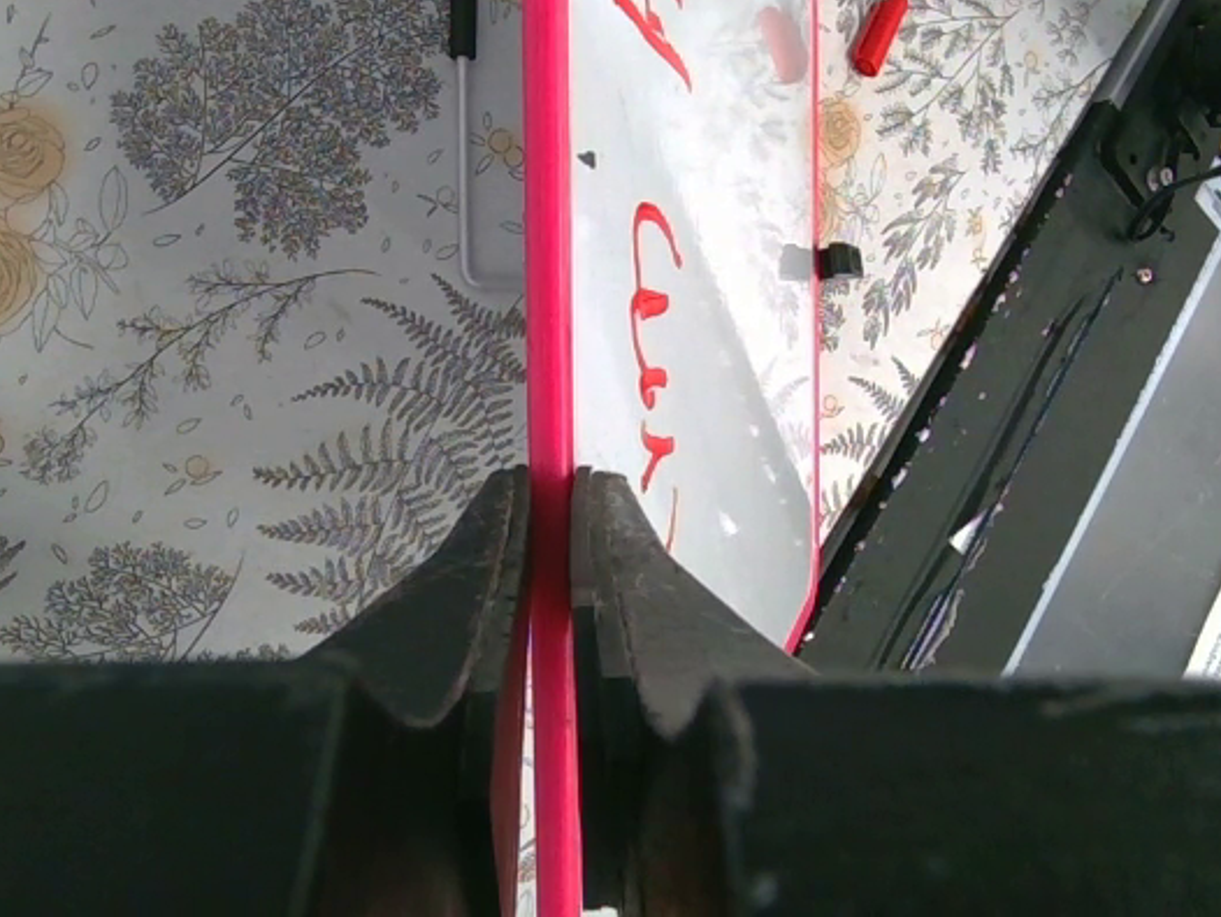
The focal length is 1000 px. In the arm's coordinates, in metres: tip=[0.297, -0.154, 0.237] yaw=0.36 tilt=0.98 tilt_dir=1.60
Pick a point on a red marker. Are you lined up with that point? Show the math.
Red marker: at (871, 52)
Where the gripper would land, going straight down: (292, 438)
Error right in the picture: about 0.257 m
Error up in the picture: about 0.175 m
Picture right, in the arm's axes = (cos(yaw), sin(yaw)) = (cos(0.36), sin(0.36)) = (0.936, 0.352)
Picture up, in the arm's axes = (-sin(yaw), cos(yaw)) = (-0.352, 0.936)
Move = error right * picture right + error up * picture up = 0.257 * (0.936, 0.352) + 0.175 * (-0.352, 0.936) = (0.179, 0.254) m
New position = tip + move = (0.297, -0.154) + (0.179, 0.254) = (0.476, 0.100) m
Length of the move = sqrt(0.179^2 + 0.254^2) = 0.311 m
Lined up (within 0.02 m)? 0.311 >= 0.02, so no
